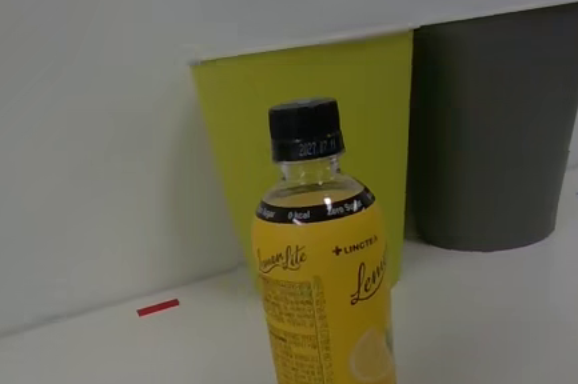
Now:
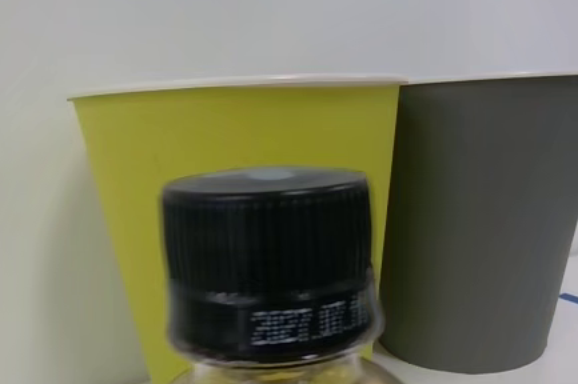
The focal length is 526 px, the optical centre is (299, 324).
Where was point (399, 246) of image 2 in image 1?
[428, 152]
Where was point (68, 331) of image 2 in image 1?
[186, 229]
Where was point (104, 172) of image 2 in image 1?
[215, 109]
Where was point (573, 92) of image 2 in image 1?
[557, 19]
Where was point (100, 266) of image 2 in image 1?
[205, 180]
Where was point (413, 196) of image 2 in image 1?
[436, 112]
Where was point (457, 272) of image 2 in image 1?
[472, 170]
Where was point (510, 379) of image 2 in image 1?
[517, 254]
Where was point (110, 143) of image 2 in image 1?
[219, 89]
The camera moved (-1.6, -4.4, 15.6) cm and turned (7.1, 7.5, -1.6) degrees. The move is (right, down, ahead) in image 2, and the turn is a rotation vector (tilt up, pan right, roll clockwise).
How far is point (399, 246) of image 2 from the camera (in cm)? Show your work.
Match in image 1: (428, 152)
Lens distortion: small
With the camera's turn undone = (428, 152) rotated by (-7.1, -7.5, 1.6) degrees = (358, 227)
Shift in x = 358 − 399 = -41 px
Pixels from centre = 358 − 299 = 59 px
Depth = (focal length × move right − pixels from centre × move ahead) / shift = (526 × (-1.6) − 59 × 15.6) / (-41) = (-841.6 − 920.4) / (-41) = -1762 / (-41) = 43.0 cm
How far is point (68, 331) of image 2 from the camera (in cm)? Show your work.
Match in image 1: (186, 229)
Lens distortion: small
With the camera's turn undone = (186, 229) rotated by (-7.1, -7.5, 1.6) degrees = (116, 289)
Shift in x = 116 − 68 = 48 px
Pixels from centre = 116 − 299 = -183 px
Depth = (focal length × move right − pixels from centre × move ahead) / shift = (526 × (-1.6) − (-183) × 15.6) / 48 = (-841.6 − (-2854.8)) / 48 = 2013.2 / 48 = 41.9 cm
